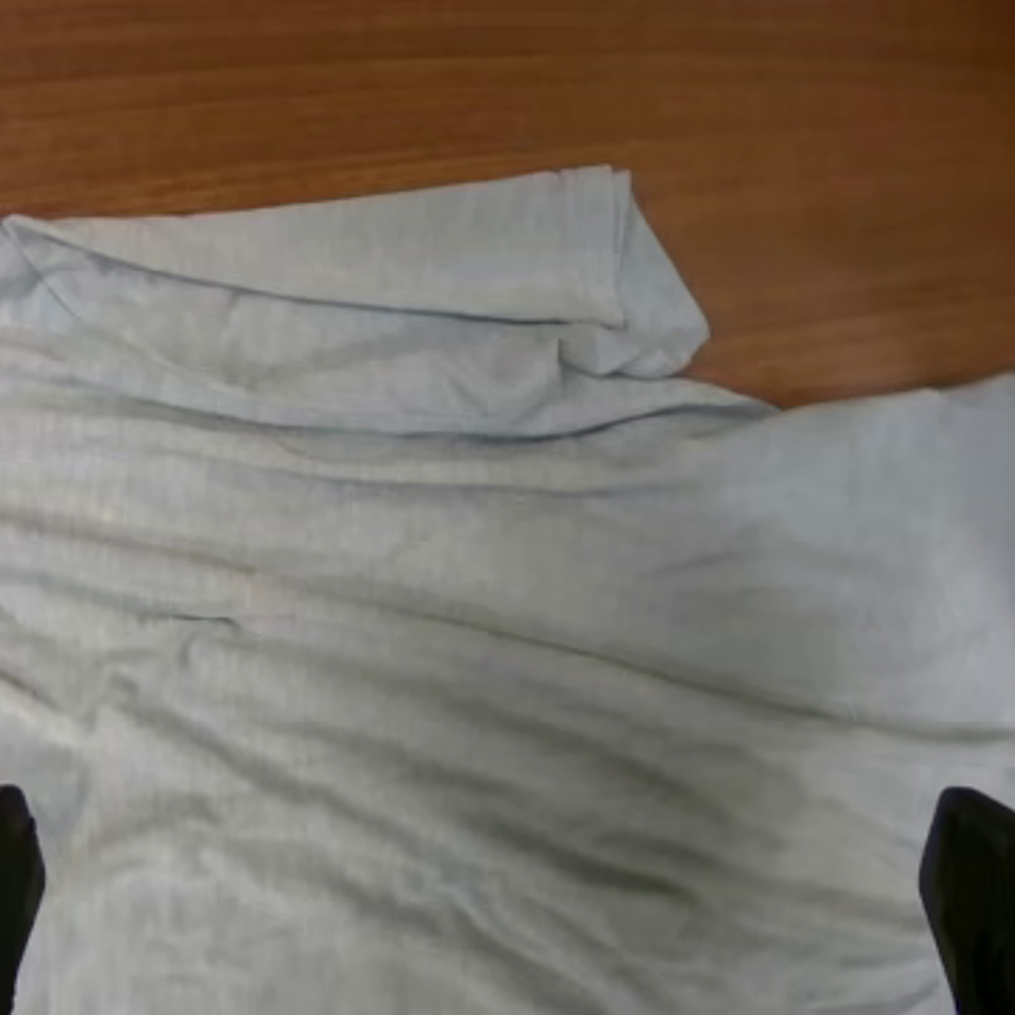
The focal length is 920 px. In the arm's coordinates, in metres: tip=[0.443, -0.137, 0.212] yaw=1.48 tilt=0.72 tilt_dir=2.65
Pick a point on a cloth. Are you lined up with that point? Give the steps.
Cloth: at (483, 652)
Going straight down, the gripper lands at: (267, 734)
Gap right in the picture ≈ 0.075 m
Gap up in the picture ≈ 0.029 m
Picture right, in the arm's axes = (cos(yaw), sin(yaw)) = (cos(1.48), sin(1.48)) = (0.091, 0.996)
Picture up, in the arm's axes = (-sin(yaw), cos(yaw)) = (-0.996, 0.091)
Move = gap right × picture right + gap up × picture up = 0.075 × (0.091, 0.996) + 0.029 × (-0.996, 0.091) = (-0.022, 0.077) m
Goal = tip + move = (0.443, -0.137) + (-0.022, 0.077) = (0.421, -0.060) m
Length of the move = √((-0.022)² + 0.077²) = 0.080 m
Lined up (within 0.02 m)? 0.080 ≥ 0.02, so no
